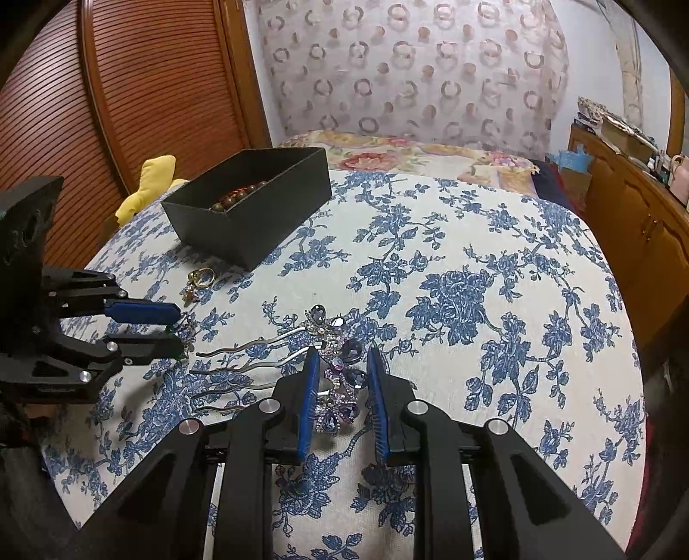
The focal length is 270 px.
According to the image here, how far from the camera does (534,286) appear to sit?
15.8 cm

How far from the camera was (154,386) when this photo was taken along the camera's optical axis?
5.58 inches

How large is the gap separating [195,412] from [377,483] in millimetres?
110

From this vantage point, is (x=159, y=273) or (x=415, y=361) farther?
(x=159, y=273)

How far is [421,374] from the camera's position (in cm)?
13.2

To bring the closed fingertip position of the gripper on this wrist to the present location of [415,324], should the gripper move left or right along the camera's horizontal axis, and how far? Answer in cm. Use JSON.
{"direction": "right", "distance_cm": 4.2}

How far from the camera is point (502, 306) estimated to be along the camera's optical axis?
152 mm

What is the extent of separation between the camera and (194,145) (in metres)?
0.888

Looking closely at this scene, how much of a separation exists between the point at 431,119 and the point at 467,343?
2.018 meters

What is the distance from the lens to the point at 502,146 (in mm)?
1485

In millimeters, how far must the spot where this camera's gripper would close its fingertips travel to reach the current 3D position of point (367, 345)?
24

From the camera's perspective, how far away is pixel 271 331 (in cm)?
16.4

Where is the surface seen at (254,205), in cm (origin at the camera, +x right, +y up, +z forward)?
(-6.7, 6.4, 18.5)

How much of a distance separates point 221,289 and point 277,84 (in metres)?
2.314

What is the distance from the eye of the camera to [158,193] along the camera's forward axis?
570 millimetres

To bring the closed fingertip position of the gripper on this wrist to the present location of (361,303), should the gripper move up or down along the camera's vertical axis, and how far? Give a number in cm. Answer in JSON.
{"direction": "up", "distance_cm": 2.8}

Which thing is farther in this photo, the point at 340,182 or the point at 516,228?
the point at 340,182

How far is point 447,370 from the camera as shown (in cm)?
13.1

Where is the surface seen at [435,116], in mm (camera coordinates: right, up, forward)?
(673, 1271, 1546)

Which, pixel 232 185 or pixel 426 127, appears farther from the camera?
pixel 426 127

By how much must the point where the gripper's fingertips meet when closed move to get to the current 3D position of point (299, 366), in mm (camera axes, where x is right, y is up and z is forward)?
(-26, -6, 16)

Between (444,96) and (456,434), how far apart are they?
206.8cm

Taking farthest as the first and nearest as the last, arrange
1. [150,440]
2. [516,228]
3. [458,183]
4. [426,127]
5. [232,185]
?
[426,127] > [232,185] > [458,183] > [516,228] > [150,440]

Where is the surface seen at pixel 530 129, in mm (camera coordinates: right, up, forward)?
(1340, 1151, 1274)

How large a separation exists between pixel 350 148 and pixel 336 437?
133.5 cm

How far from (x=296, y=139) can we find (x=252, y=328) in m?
1.378

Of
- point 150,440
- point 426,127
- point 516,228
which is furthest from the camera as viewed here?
point 426,127
